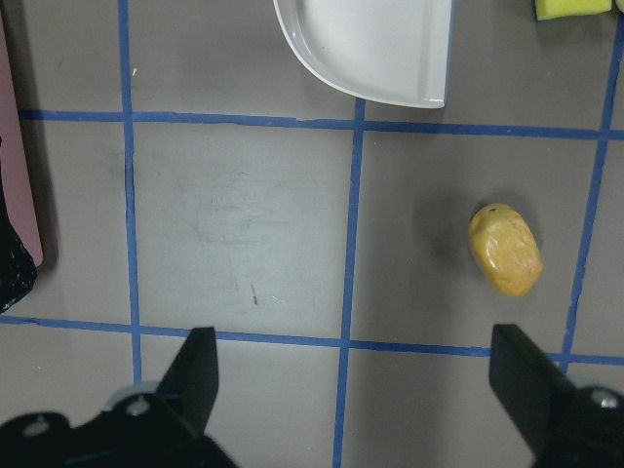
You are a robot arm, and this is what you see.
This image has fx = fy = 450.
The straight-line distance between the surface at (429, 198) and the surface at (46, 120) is 0.418m.
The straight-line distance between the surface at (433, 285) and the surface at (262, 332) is 0.191m.
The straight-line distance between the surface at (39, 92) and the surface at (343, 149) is 0.332m.
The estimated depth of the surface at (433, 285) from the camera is 0.477m.
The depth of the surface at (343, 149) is 0.468m.
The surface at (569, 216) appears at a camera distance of 0.461m.
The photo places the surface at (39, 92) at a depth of 0.482m.
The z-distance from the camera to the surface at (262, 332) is 0.494m.
